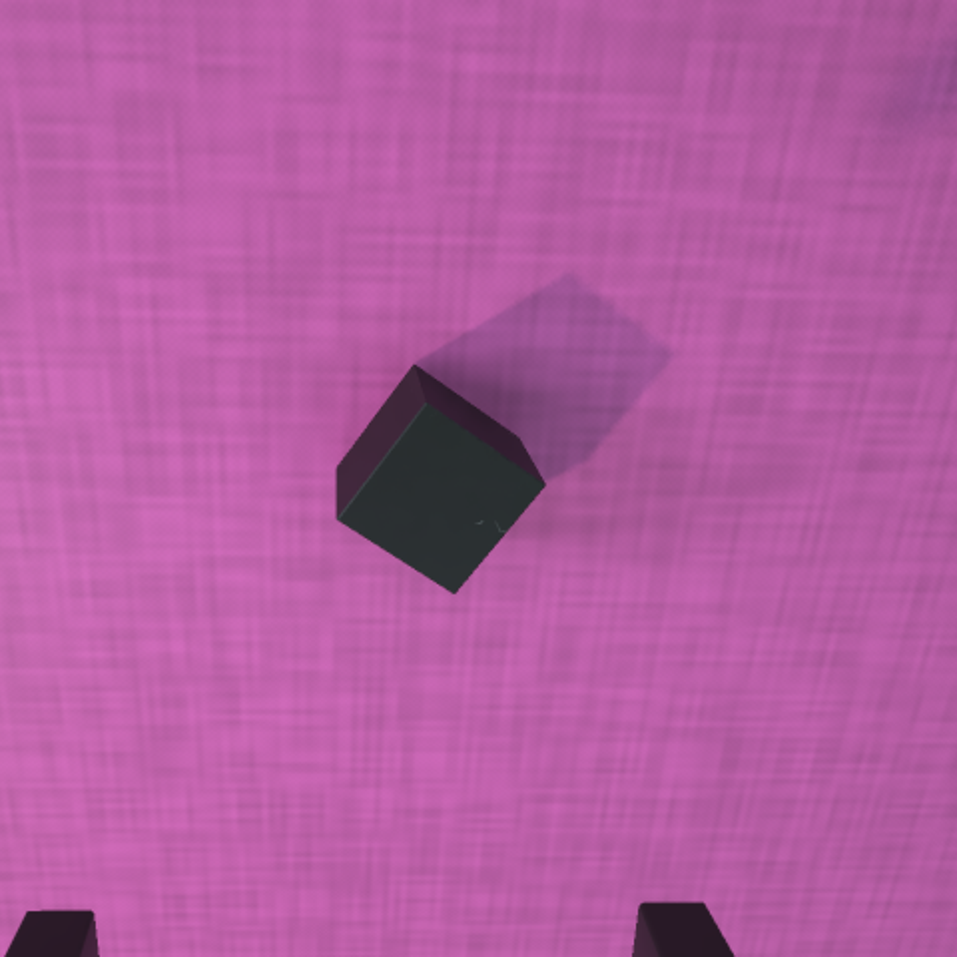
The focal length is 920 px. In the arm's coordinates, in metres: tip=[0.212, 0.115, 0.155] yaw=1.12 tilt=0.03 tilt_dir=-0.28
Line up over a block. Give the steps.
Block: at (435, 481)
Spot straight below the gripper: (350, 503)
Gap right in the image ≈ 0.020 m
Gap up in the image ≈ 0.021 m
Image right, in the arm's axes = (cos(yaw), sin(yaw)) = (cos(1.12), sin(1.12)) = (0.436, 0.900)
Image up, in the arm's axes = (-sin(yaw), cos(yaw)) = (-0.900, 0.436)
Move = gap right · image right + gap up · image up = 0.020 · (0.436, 0.900) + 0.021 · (-0.900, 0.436) = (-0.010, 0.027) m
Goal = tip + move = (0.212, 0.115) + (-0.010, 0.027) = (0.202, 0.142) m
Length of the move = √((-0.010)² + 0.027²) = 0.029 m
Lined up before moving (within 0.02 m)? 0.029 ≥ 0.02, so no
